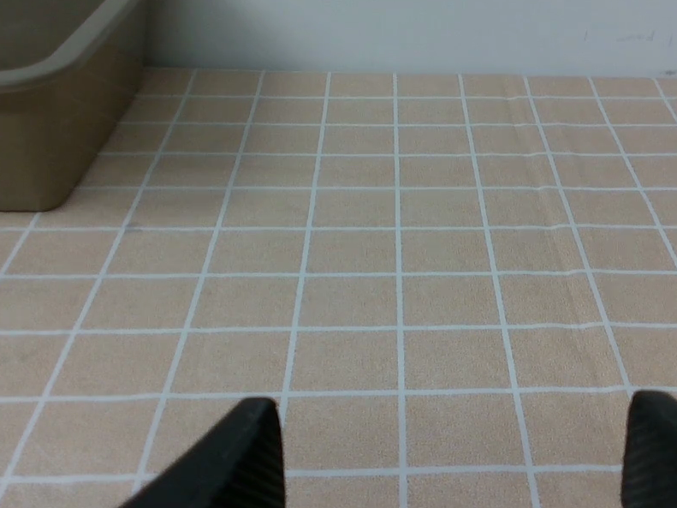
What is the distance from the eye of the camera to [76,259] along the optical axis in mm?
407

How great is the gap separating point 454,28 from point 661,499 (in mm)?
503

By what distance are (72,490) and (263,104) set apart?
0.312m

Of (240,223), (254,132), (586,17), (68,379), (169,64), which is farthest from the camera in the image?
(169,64)

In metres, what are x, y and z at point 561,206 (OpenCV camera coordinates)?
(0.127, -0.027, 0.431)

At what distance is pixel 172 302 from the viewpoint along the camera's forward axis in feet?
1.240

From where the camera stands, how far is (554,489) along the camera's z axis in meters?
0.283

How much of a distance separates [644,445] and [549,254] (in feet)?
0.989

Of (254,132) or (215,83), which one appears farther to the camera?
(215,83)

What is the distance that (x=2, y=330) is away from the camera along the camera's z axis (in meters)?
0.367

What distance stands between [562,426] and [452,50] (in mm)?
345

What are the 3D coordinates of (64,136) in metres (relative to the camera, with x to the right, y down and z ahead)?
(-0.140, -0.061, 0.421)

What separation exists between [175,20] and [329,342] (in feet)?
1.075

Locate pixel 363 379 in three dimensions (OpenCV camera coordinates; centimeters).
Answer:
(1.1, 5.4, 33.2)

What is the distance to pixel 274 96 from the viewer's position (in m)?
0.551

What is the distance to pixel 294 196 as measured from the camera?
0.449m

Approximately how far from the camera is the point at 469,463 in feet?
0.968

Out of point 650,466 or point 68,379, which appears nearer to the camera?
point 650,466

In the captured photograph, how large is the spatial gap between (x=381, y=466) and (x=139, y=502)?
0.218 meters

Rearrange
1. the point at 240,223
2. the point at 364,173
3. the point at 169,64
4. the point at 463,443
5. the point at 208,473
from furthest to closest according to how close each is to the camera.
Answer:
the point at 169,64 > the point at 364,173 > the point at 240,223 > the point at 463,443 > the point at 208,473

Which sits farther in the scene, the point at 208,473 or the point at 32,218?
the point at 32,218

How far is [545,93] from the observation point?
54.9 cm

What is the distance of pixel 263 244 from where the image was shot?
0.413 metres
